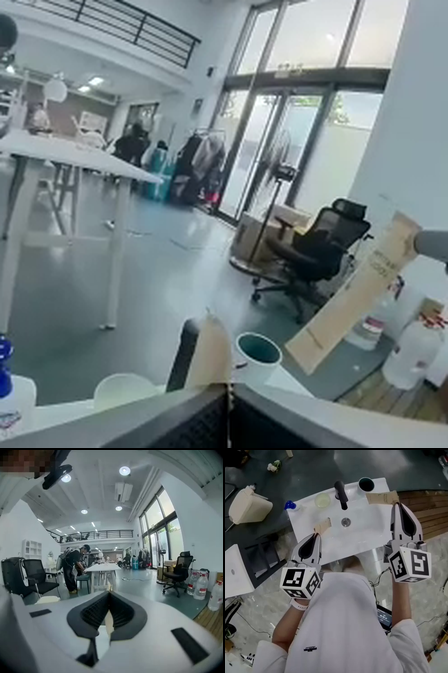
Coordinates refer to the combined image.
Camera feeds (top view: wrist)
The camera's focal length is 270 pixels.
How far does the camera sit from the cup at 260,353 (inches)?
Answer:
About 17.1 in
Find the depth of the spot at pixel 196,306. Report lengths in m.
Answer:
About 1.648 m
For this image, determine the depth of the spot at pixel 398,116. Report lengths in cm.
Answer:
About 248.1 cm
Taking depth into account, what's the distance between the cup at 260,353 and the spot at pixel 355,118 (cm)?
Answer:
About 351.3 cm
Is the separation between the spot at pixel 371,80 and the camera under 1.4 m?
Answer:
No
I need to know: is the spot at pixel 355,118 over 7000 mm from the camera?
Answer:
No
